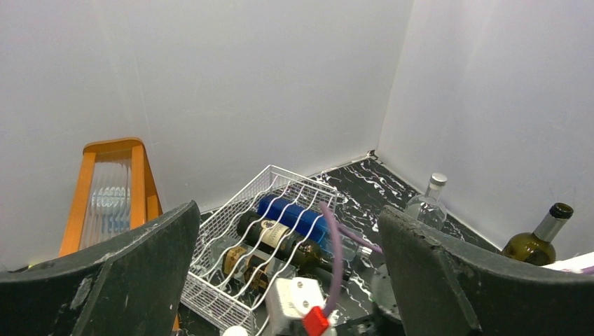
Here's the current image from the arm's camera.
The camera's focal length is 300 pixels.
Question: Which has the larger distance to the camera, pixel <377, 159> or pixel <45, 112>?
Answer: pixel <377, 159>

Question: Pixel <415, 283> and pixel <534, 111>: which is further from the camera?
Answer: Pixel <534, 111> is the more distant one.

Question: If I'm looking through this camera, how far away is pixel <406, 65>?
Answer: Roughly 96.6 cm.

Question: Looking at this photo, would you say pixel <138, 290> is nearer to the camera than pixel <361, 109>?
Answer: Yep

